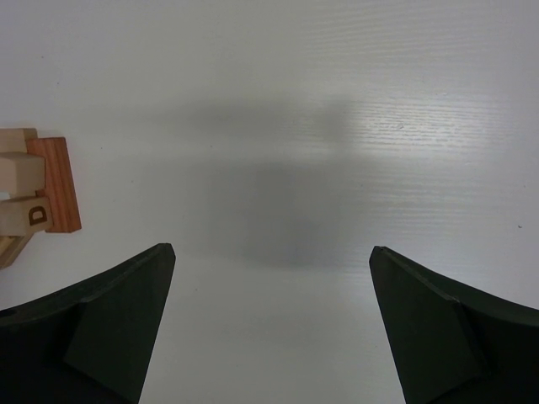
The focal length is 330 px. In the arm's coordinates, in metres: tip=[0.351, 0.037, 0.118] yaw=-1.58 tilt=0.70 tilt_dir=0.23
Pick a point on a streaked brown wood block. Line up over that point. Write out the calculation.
Streaked brown wood block: at (59, 189)
Where the gripper would land: (301, 203)
Gap right in the image ≈ -0.222 m
Gap up in the image ≈ 0.009 m
Image right, in the arm's axes = (cos(yaw), sin(yaw)) = (cos(-1.58), sin(-1.58)) = (-0.009, -1.000)
Image up, in the arm's axes = (-sin(yaw), cos(yaw)) = (1.000, -0.009)
Move = gap right · image right + gap up · image up = -0.222 · (-0.009, -1.000) + 0.009 · (1.000, -0.009) = (0.011, 0.222) m
Goal = tip + move = (0.351, 0.037) + (0.011, 0.222) = (0.362, 0.259) m
Distance to move = √(0.011² + 0.222²) = 0.222 m
Already lined up (within 0.02 m)? 0.222 ≥ 0.02, so no
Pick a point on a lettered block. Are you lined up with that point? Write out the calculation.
Lettered block: at (25, 216)
Where the gripper would land: (301, 203)
Gap right in the image ≈ -0.230 m
Gap up in the image ≈ -0.010 m
Image right, in the arm's axes = (cos(yaw), sin(yaw)) = (cos(-1.58), sin(-1.58)) = (-0.009, -1.000)
Image up, in the arm's axes = (-sin(yaw), cos(yaw)) = (1.000, -0.009)
Move = gap right · image right + gap up · image up = -0.230 · (-0.009, -1.000) + (-0.010) · (1.000, -0.009) = (-0.008, 0.230) m
Goal = tip + move = (0.351, 0.037) + (-0.008, 0.230) = (0.343, 0.267) m
Distance to move = √((-0.008)² + 0.230²) = 0.230 m
Lined up (within 0.02 m)? 0.230 ≥ 0.02, so no
